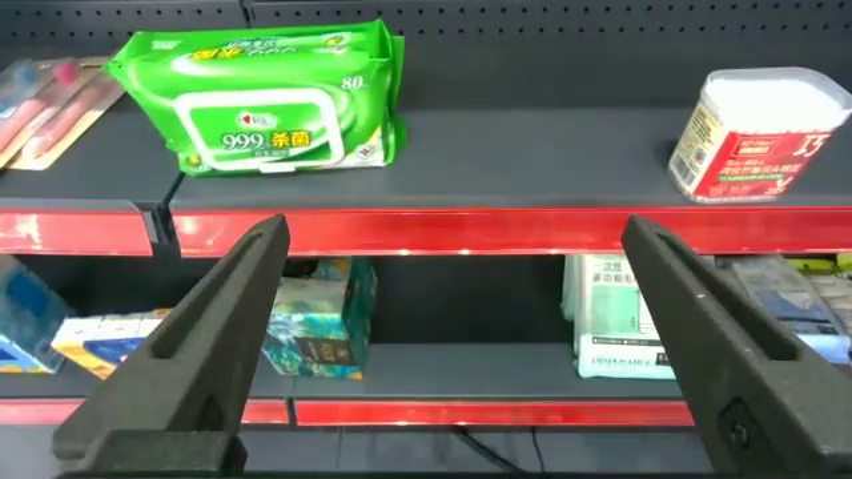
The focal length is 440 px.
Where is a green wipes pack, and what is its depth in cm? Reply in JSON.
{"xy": [261, 100], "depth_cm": 31.0}
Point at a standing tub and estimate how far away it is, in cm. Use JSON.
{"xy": [760, 133], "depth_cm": 29.1}
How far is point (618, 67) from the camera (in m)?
0.492
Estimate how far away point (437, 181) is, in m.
0.357
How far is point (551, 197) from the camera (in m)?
0.344
